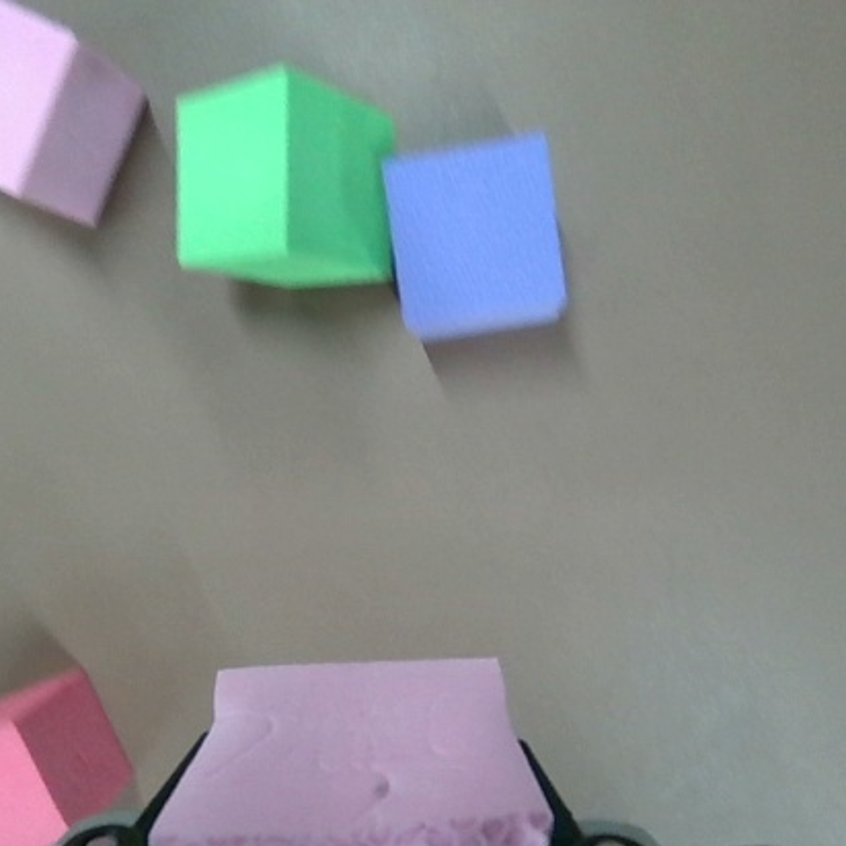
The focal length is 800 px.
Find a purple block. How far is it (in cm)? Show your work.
Position in the image: (475, 226)
Edge pixels: (395, 250), (558, 226)
Span in the image = sqrt((558 - 395)**2 + (250 - 226)**2) = 165 px
Real span ~ 5.9 cm
Depth = focal length * real span / span in the image = 800 * 5.9 / 165 = 28.6 cm
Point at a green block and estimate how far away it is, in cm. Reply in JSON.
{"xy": [278, 155], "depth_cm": 27.4}
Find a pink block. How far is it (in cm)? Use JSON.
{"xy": [1, 93], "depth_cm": 30.0}
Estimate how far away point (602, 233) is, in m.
0.341
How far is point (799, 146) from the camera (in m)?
0.328
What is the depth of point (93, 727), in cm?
38.1
